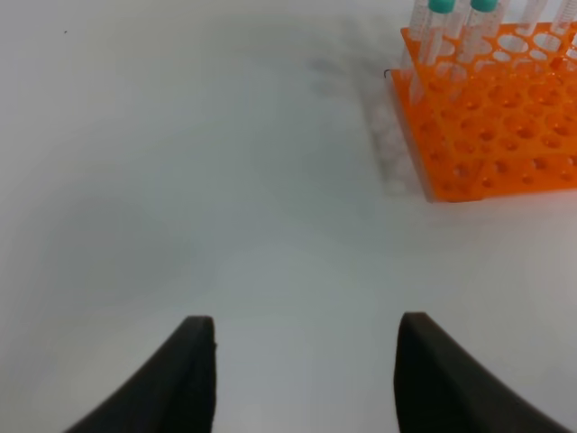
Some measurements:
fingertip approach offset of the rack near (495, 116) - 278 millimetres
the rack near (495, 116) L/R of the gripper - right
